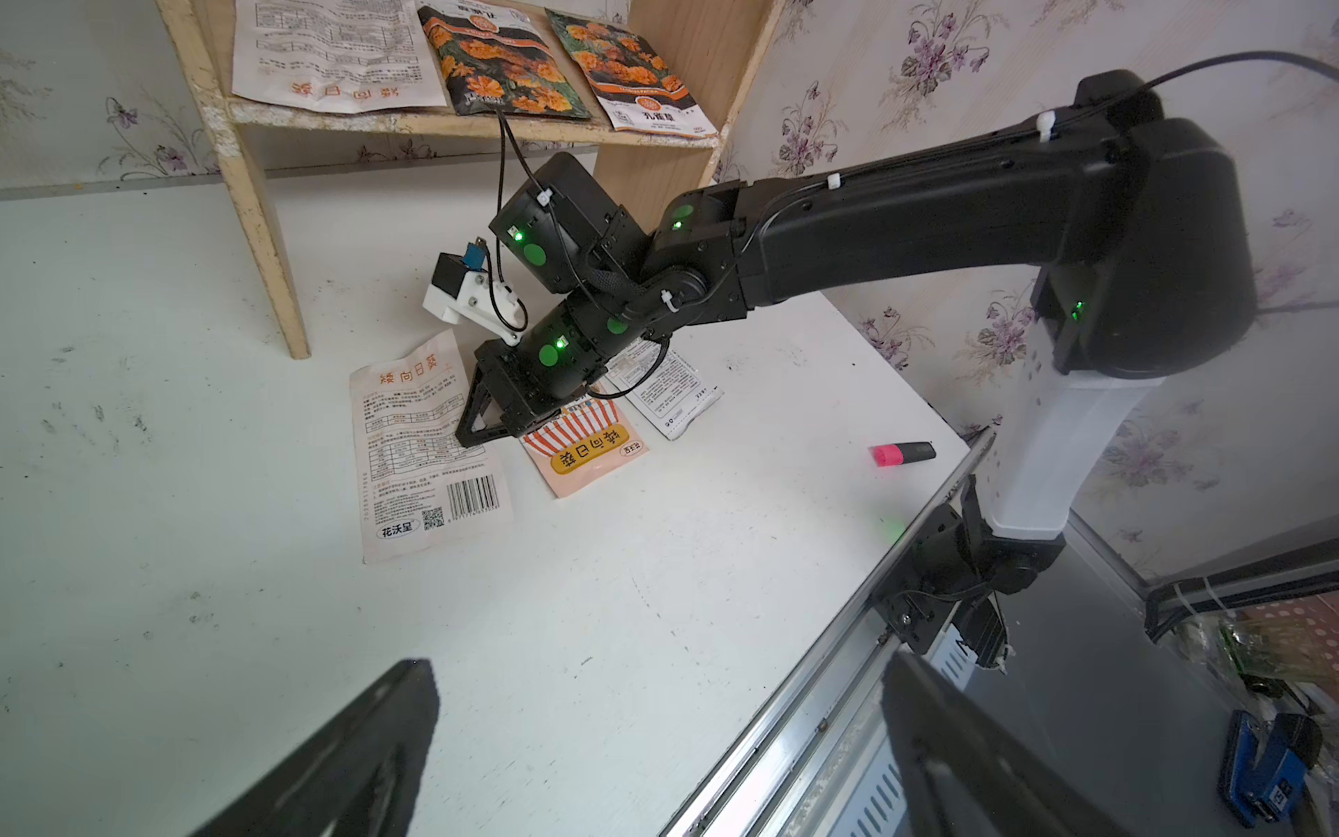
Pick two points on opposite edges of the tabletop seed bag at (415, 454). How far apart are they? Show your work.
True size ≈ 17.6 cm
Endpoints: (389, 362), (441, 545)
Size in pixels = sqrt((441 - 389)^2 + (545 - 362)^2) = 190 px
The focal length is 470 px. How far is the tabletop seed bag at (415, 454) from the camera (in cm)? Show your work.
Depth = focal length * true size / size in pixels = 470 * 17.6 / 190 = 43.5 cm
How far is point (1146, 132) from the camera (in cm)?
21.0
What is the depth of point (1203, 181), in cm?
19.4
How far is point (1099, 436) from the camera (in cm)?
31.5
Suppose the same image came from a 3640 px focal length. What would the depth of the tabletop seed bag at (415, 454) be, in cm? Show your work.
Depth = focal length * true size / size in pixels = 3640 * 17.6 / 190 = 337.2 cm
